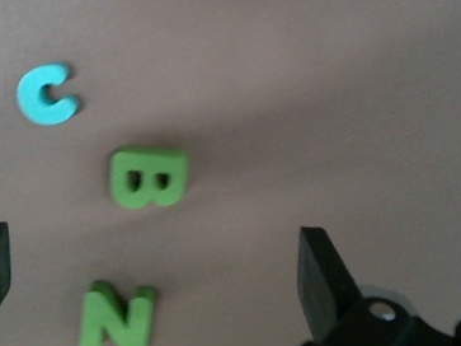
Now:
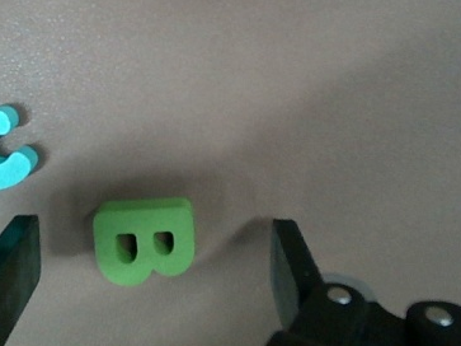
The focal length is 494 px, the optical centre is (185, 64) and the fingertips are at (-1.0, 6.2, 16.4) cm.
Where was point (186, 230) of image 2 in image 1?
[180, 174]
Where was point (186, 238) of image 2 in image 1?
[179, 180]
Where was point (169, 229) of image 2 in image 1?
[168, 172]
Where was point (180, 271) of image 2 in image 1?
[171, 203]
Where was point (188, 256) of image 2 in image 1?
[179, 193]
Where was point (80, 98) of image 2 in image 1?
[118, 65]
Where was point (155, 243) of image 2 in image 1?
[155, 180]
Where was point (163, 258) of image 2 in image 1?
[159, 192]
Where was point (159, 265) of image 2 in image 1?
[155, 196]
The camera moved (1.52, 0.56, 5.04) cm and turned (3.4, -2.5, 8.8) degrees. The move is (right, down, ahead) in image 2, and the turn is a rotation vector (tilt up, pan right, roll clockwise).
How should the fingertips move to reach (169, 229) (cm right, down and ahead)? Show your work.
In image 1: (168, 172)
Lens distortion: small
With the camera's turn undone = (168, 172) rotated by (-3.4, 2.5, -8.8) degrees = (209, 203)
Shift in x = 209 - 169 = 40 px
Pixels from centre = 209 - 185 = 24 px
Depth = (focal length × move right - pixels from centre × move ahead) / shift = (494 × 1.52 - 24 × 5.04) / 40 = (750.88 - 120.96) / 40 = 629.92 / 40 = 15.7 cm
Right of the camera = (x - centre x) × depth / focal length = (169 - 185) × 15.7 / 494 = -0.5 cm
Down from the camera = (y - centre y) × depth / focal length = (229 - 64) × 15.7 / 494 = 5.2 cm
Offset = (right, down, depth) - fingertips = (-0.5, 5.2, 15.7) - (-1.0, 6.2, 16.4) = (0.5, -1.0, -0.7) cm
Between the fingers? yes
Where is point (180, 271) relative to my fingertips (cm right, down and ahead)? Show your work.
In image 1: (171, 203)
Lens distortion: small
With the camera's turn undone = (171, 203) rotated by (-3.4, 2.5, -8.8) degrees = (217, 234)
Shift in x = 217 - 180 = 37 px
Pixels from centre = 217 - 185 = 32 px
Depth = (focal length × move right - pixels from centre × move ahead) / shift = (494 × 1.52 - 32 × 5.04) / 37 = (750.88 - 161.28) / 37 = 589.6 / 37 = 15.9 cm
Right of the camera = (x - centre x) × depth / focal length = (180 - 185) × 15.9 / 494 = -0.2 cm
Down from the camera = (y - centre y) × depth / focal length = (271 - 64) × 15.9 / 494 = 6.7 cm
Offset = (right, down, depth) - fingertips = (-0.2, 6.7, 15.9) - (-1.0, 6.2, 16.4) = (0.8, 0.5, -0.5) cm
Between the fingers? yes
